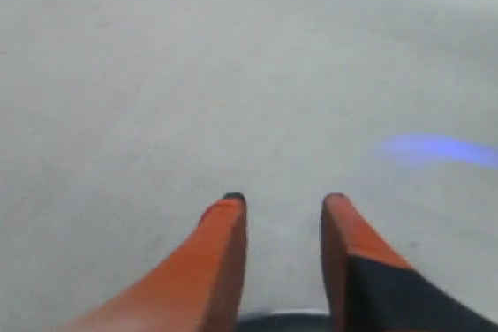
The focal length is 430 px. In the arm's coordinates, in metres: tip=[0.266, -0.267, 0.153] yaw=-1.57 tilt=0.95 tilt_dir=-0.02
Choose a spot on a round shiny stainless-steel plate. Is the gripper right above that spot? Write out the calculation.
Round shiny stainless-steel plate: pixel (303, 324)
Going straight down, the gripper lands at: (278, 315)
Error right in the image ≈ 0.014 m
Error up in the image ≈ -0.004 m
Image right, in the arm's axes = (cos(yaw), sin(yaw)) = (cos(-1.57), sin(-1.57)) = (0.001, -1.000)
Image up, in the arm's axes = (-sin(yaw), cos(yaw)) = (1.000, 0.001)
Move = error right × image right + error up × image up = 0.014 × (0.001, -1.000) + (-0.004) × (1.000, 0.001) = (-0.004, -0.014) m
Target = tip + move = (0.266, -0.267) + (-0.004, -0.014) = (0.262, -0.281) m
Length of the move = √((-0.004)² + (-0.014)²) = 0.015 m
Lined up (within 0.02 m)? 0.015 < 0.02, so yes
